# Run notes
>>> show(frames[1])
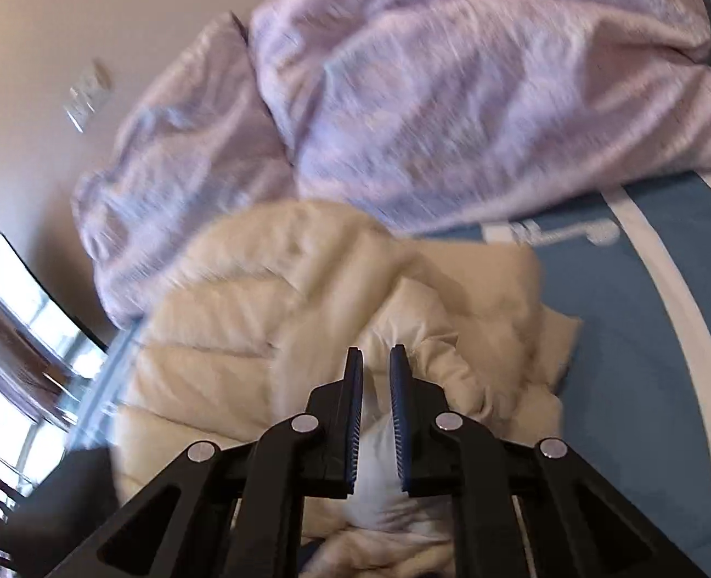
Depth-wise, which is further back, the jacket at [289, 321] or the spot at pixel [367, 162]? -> Between the jacket at [289, 321] and the spot at pixel [367, 162], the greater distance from the camera belongs to the spot at pixel [367, 162].
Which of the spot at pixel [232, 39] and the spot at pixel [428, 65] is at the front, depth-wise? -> Between the spot at pixel [428, 65] and the spot at pixel [232, 39], the nearer to the camera turns out to be the spot at pixel [428, 65].
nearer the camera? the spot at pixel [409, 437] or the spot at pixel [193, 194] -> Checking the spot at pixel [409, 437] against the spot at pixel [193, 194], the one with less depth is the spot at pixel [409, 437].
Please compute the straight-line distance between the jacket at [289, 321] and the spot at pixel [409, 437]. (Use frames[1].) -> The distance separating the jacket at [289, 321] and the spot at pixel [409, 437] is roughly 0.096 m.
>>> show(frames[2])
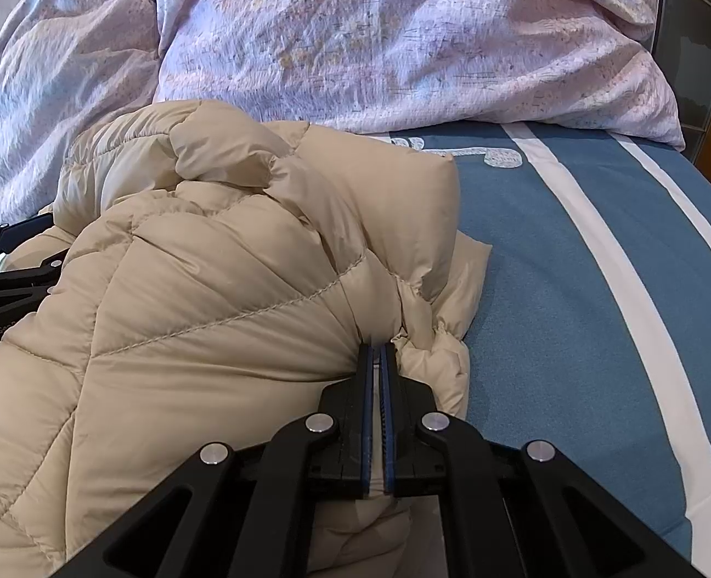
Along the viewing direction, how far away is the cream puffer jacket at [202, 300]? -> In this image, the depth of the cream puffer jacket at [202, 300] is roughly 0.088 m.
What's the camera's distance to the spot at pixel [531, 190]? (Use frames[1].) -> From the look of it, the spot at pixel [531, 190] is 0.281 m from the camera.
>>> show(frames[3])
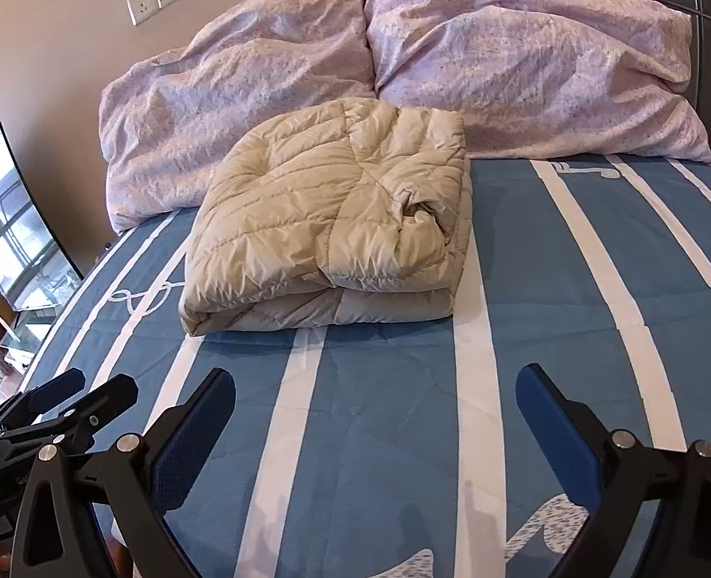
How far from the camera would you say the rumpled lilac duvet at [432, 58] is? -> In camera coordinates, the rumpled lilac duvet at [432, 58] has a depth of 0.387 m.
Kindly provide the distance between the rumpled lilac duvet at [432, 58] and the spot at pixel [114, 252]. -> The Euclidean distance from the rumpled lilac duvet at [432, 58] to the spot at pixel [114, 252] measures 0.680 m.
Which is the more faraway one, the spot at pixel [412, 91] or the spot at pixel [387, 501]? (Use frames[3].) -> Of the pair the spot at pixel [412, 91] and the spot at pixel [387, 501], the one farther out is the spot at pixel [412, 91].
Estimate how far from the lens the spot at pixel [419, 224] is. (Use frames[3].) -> The spot at pixel [419, 224] is at a depth of 0.230 m.
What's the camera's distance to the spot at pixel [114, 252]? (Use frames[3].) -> The spot at pixel [114, 252] appears at a camera distance of 0.567 m.
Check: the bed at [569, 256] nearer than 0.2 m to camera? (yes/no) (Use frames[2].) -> yes
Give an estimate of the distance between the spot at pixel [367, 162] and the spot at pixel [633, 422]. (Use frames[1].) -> The actual distance between the spot at pixel [367, 162] and the spot at pixel [633, 422] is close to 0.328 m.
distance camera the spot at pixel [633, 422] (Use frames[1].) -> The estimated depth of the spot at pixel [633, 422] from the camera is 0.135 m.
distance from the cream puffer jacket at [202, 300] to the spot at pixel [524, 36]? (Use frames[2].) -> Measured in 3D, the distance from the cream puffer jacket at [202, 300] to the spot at pixel [524, 36] is 0.280 m.
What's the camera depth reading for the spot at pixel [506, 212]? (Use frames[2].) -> The spot at pixel [506, 212] has a depth from the camera of 0.186 m.
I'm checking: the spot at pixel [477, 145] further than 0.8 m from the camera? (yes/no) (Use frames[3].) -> no
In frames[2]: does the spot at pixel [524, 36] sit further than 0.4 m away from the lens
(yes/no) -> no
